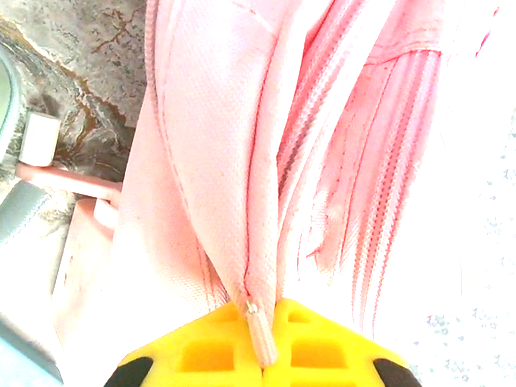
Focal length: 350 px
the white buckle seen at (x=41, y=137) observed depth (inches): 5.3
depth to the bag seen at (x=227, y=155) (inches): 3.2
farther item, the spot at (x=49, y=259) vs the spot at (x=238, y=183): spot at (x=49, y=259)
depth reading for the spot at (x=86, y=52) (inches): 5.5
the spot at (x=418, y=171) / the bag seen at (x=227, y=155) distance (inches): 2.3
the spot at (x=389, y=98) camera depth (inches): 4.4
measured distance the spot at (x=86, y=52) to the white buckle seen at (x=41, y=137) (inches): 1.6
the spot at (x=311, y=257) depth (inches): 4.7
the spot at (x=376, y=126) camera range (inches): 4.4
